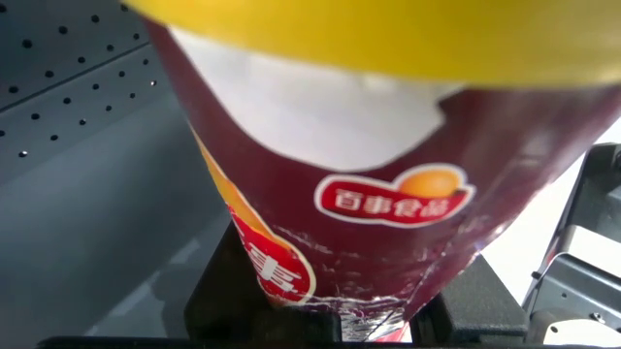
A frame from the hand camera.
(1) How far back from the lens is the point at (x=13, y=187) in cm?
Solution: Approximately 20.2 centimeters
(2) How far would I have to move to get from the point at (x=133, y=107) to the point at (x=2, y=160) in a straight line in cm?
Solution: Approximately 8.6 centimeters
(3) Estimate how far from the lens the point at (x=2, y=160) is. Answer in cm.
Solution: Approximately 19.2 centimeters
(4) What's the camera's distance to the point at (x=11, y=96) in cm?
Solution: Approximately 18.0 centimeters
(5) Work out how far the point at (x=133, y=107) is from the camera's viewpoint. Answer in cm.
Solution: Approximately 24.5 centimeters
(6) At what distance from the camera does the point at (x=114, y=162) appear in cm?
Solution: Approximately 22.6 centimeters
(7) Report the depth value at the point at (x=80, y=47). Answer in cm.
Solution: Approximately 19.5 centimeters
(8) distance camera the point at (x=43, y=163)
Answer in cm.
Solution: Approximately 21.2 centimeters
